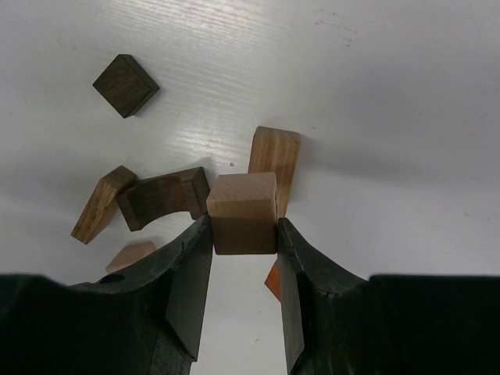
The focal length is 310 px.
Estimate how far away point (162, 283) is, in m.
0.073
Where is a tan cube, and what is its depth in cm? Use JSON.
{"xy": [242, 207], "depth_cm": 13.3}
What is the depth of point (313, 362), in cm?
6.7
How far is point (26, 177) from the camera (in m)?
0.251
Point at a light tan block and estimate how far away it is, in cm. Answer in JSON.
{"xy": [133, 253], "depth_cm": 25.6}
